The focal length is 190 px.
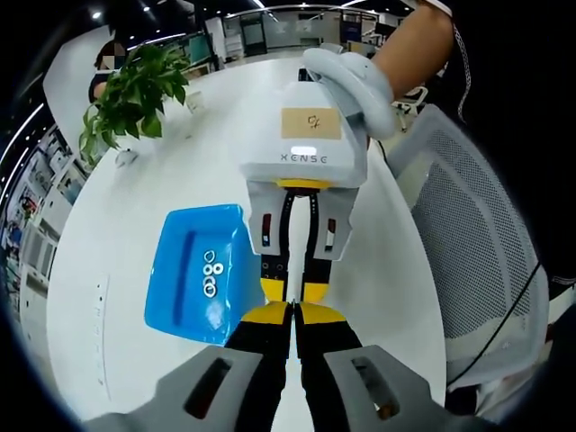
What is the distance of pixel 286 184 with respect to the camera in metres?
0.09

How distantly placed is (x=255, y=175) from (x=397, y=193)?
285 millimetres

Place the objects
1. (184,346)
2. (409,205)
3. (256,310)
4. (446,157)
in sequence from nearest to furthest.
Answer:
(256,310) < (184,346) < (446,157) < (409,205)

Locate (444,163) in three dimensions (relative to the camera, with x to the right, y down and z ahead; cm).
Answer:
(25.6, -8.9, 23.4)

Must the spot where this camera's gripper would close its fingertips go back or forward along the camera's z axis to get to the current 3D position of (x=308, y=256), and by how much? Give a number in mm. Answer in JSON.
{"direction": "forward", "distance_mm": 37}

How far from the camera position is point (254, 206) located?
149 mm

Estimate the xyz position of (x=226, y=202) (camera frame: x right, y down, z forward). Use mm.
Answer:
(-110, -23, 307)

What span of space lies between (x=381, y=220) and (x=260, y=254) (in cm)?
19.7

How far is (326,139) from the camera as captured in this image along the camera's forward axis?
2.84 inches

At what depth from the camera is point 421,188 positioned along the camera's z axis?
0.29m

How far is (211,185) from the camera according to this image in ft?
1.10

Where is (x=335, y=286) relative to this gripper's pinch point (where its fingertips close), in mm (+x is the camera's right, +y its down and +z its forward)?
(50, 28, 103)

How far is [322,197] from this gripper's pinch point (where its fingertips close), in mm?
79

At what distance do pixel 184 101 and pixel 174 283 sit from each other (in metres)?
0.50

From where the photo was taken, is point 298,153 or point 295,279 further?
point 295,279

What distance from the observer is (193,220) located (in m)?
0.25

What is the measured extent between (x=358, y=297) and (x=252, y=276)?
0.14m

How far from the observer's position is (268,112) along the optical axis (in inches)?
2.94

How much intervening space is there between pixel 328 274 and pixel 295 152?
112 millimetres

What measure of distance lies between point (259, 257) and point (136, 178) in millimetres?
449

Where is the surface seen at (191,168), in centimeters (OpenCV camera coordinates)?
(-22.6, -10.7, 37.5)

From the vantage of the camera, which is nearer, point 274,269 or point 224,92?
point 274,269

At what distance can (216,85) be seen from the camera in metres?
0.79

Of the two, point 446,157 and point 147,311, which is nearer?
point 147,311

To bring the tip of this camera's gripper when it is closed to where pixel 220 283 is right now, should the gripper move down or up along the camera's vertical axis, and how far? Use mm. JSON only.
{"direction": "down", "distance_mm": 31}

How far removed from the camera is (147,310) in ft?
0.52

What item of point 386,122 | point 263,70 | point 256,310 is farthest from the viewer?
point 263,70
